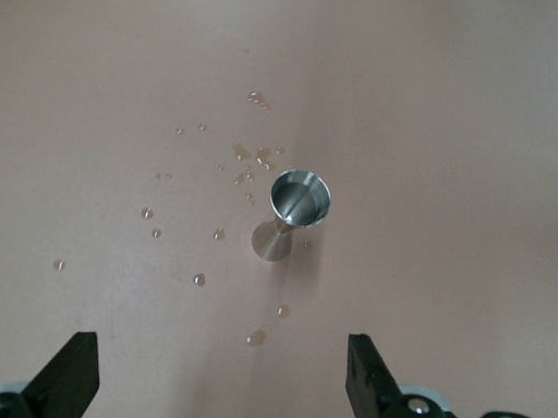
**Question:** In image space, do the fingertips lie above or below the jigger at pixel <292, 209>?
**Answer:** below

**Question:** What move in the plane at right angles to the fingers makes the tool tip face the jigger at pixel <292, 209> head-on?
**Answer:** 4.3 cm to the right and 2.4 cm up

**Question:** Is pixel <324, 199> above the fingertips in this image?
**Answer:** yes

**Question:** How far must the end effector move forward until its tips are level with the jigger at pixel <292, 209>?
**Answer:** 18.2 cm

